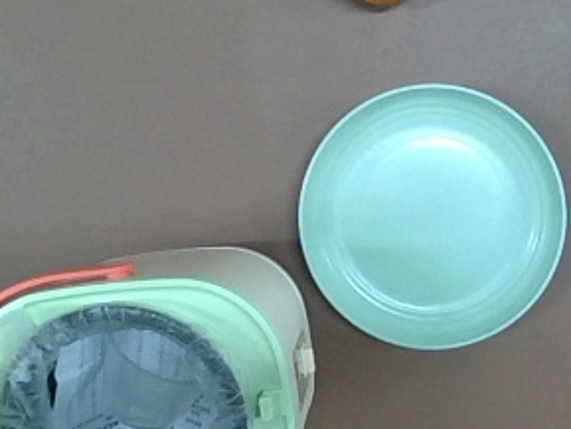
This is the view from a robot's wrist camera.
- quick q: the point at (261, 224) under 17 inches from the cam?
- no
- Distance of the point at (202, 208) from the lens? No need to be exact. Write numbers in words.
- twenty-four inches
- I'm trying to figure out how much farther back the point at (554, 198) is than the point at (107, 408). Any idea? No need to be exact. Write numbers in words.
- three inches
